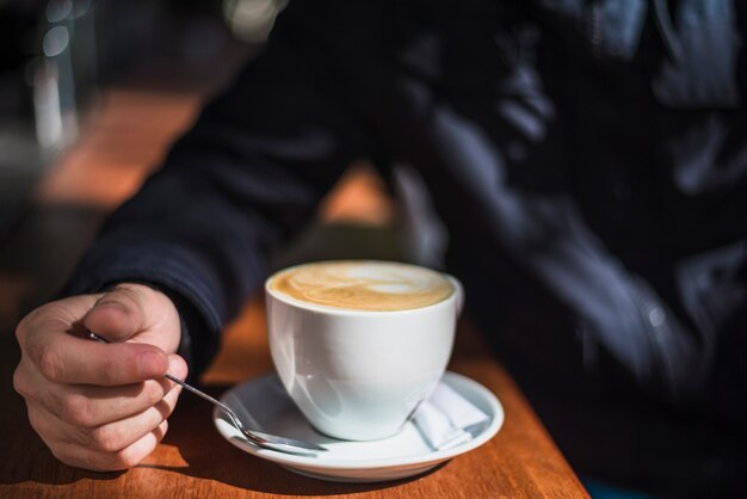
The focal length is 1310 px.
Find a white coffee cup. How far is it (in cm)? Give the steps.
Pixel: (360, 359)
Endpoints: (272, 359), (449, 357)
Span in the image = √((449 - 272)² + (359 - 357)²) = 177 px
Actual span ≈ 8.9 cm
Distance = focal length × actual span / span in the image = 1310 × 8.9 / 177 = 65.9 cm
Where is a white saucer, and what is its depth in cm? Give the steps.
Pixel: (345, 454)
Endpoints: (216, 425), (488, 439)
Span in the image = √((488 - 216)² + (439 - 425)²) = 272 px
Actual span ≈ 14.0 cm
Distance = focal length × actual span / span in the image = 1310 × 14.0 / 272 = 67.4 cm
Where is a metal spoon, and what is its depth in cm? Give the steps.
Pixel: (238, 423)
Endpoints: (87, 334), (323, 451)
Span in the image = √((323 - 87)² + (451 - 334)²) = 263 px
Actual span ≈ 13.3 cm
Distance = focal length × actual span / span in the image = 1310 × 13.3 / 263 = 66.2 cm
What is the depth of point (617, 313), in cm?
95.2
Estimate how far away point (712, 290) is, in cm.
94.2
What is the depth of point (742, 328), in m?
0.922
